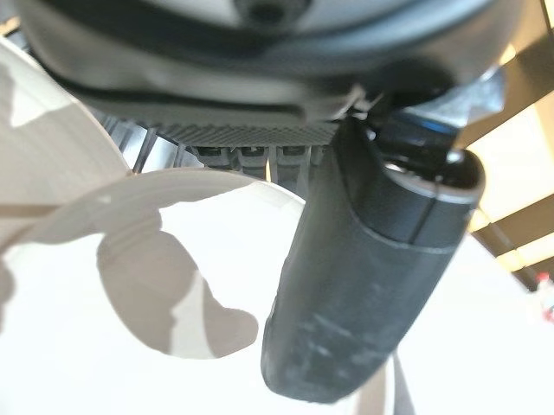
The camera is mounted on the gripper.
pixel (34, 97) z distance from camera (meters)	0.187
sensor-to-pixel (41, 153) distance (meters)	0.190
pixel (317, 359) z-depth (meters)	0.070
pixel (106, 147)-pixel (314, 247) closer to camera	pixel (314, 247)
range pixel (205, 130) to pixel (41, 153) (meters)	0.191
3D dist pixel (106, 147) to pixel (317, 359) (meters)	0.236
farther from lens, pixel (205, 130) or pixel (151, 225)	pixel (151, 225)
